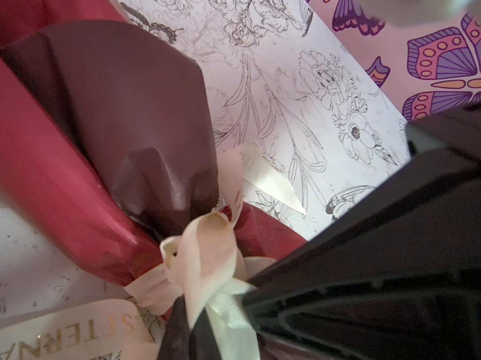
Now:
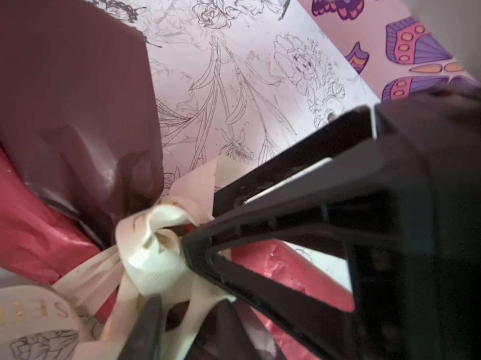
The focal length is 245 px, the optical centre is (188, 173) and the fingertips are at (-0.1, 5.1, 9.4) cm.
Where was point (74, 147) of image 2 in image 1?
[156, 167]
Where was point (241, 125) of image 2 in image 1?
[271, 140]
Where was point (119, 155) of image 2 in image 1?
[190, 173]
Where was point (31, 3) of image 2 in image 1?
[124, 45]
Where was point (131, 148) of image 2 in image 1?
[197, 166]
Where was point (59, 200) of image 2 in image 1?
[137, 211]
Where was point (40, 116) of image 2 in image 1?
[129, 140]
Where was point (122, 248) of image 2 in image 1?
[188, 260]
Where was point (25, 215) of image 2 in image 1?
[112, 224]
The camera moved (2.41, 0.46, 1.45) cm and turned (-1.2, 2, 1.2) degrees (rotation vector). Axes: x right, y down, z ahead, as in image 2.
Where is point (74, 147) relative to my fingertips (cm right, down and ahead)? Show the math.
In image 1: (156, 167)
Lens distortion: small
Corrected for the turn = (156, 167) rotated by (1.2, -2, -1.2) degrees = (147, 163)
Disparity in x = 147 - 74 = 73 px
Pixels from centre = 147 - 188 = -41 px
Depth = (focal length * move right - pixels from centre * move ahead) / disparity = (245 * 2.41 - (-41) * 1.45) / 73 = (590.45 - (-59.45)) / 73 = 649.9 / 73 = 8.9 cm
Right of the camera = (x - centre x) * depth / focal length = (74 - 188) * 8.9 / 245 = -4.1 cm
Down from the camera = (y - centre y) * depth / focal length = (147 - 173) * 8.9 / 245 = -0.9 cm
From the fingertips = (right, down, depth) - fingertips = (-4.1, -0.9, 8.9) - (-0.1, 5.1, 9.4) = (-4.0, -6.0, -0.5) cm
If I closed now, would that point be between the fingertips? no
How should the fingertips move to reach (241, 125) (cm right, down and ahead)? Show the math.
In image 1: (271, 140)
Lens distortion: small
Corrected for the turn = (271, 140) rotated by (1.2, -2, -1.2) degrees = (261, 134)
Disparity in x = 261 - 241 = 20 px
Pixels from centre = 261 - 188 = 73 px
Depth = (focal length * move right - pixels from centre * move ahead) / disparity = (245 * 2.41 - 73 * 1.45) / 20 = (590.45 - 105.85) / 20 = 484.6 / 20 = 24.2 cm
Right of the camera ≈ 5.2 cm
Down from the camera ≈ -4.4 cm
From the fingertips = (right, down, depth) - fingertips = (5.2, -4.4, 24.2) - (-0.1, 5.1, 9.4) = (5.3, -9.5, 14.8) cm
If I closed now, would that point be between the fingertips? no
